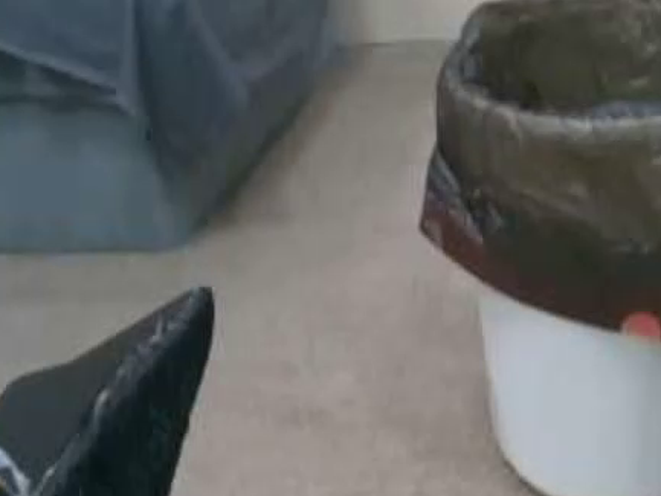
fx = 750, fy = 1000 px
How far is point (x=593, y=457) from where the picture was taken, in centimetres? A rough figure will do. about 54 cm
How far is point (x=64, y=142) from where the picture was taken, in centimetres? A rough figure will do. about 104 cm
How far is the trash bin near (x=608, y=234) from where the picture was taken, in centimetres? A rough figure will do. about 47 cm
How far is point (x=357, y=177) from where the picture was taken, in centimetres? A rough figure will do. about 115 cm
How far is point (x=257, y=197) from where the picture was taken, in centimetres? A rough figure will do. about 114 cm
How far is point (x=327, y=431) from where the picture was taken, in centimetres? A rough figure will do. about 71 cm
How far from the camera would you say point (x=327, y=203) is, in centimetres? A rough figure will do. about 109 cm
